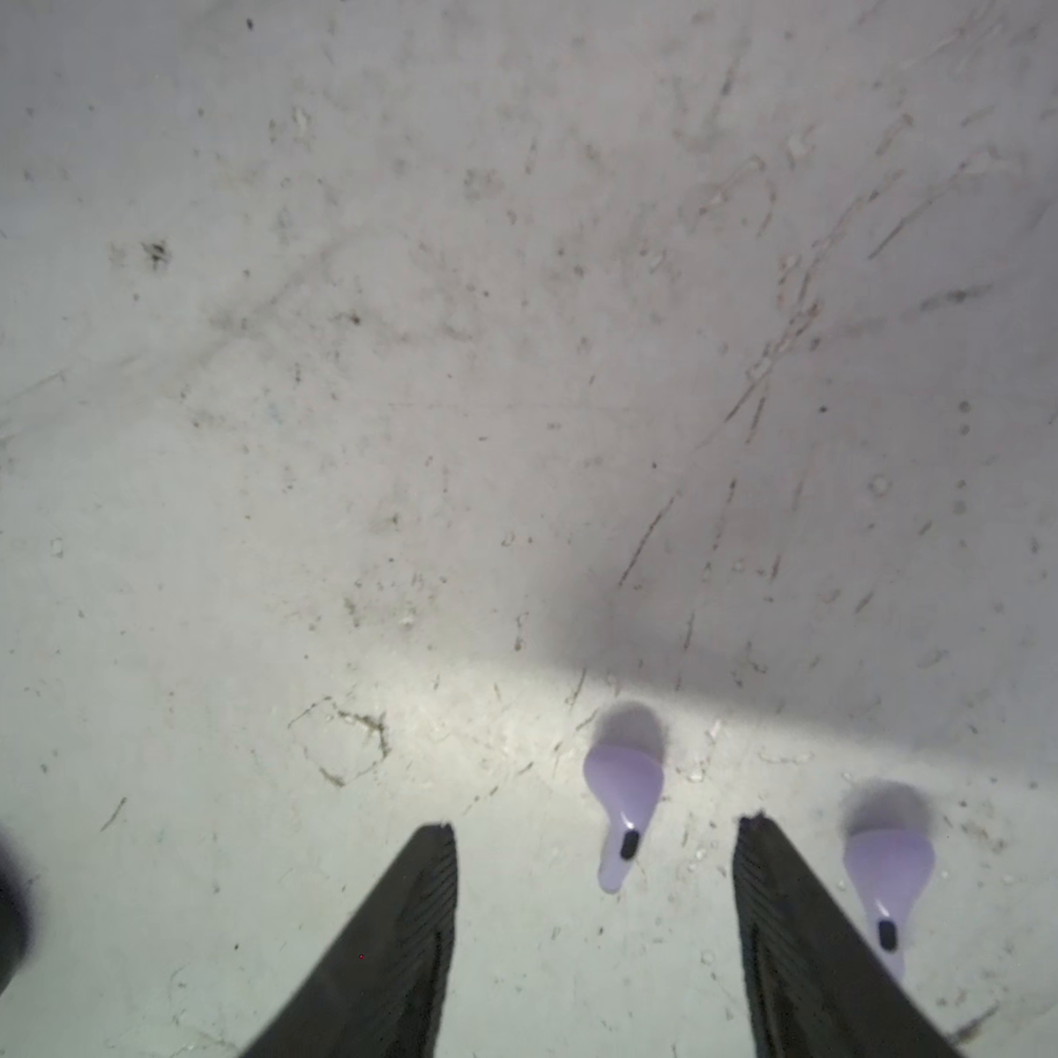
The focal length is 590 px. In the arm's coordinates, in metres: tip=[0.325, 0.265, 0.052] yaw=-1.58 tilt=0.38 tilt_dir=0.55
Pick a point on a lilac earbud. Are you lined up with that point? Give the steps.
Lilac earbud: pixel (626, 777)
Where the gripper would land: (614, 741)
Error right in the picture ≈ 0.003 m
Error up in the picture ≈ -0.006 m
Picture right, in the arm's axes = (cos(yaw), sin(yaw)) = (cos(-1.58), sin(-1.58)) = (-0.009, -1.000)
Picture up, in the arm's axes = (-sin(yaw), cos(yaw)) = (1.000, -0.009)
Move = error right × picture right + error up × picture up = 0.003 × (-0.009, -1.000) + (-0.006) × (1.000, -0.009) = (-0.006, -0.003) m
Target = tip + move = (0.325, 0.265) + (-0.006, -0.003) = (0.319, 0.262) m
Distance to move = √((-0.006)² + (-0.003)²) = 0.007 m
Lined up (within 0.02 m)? 0.007 < 0.02, so yes
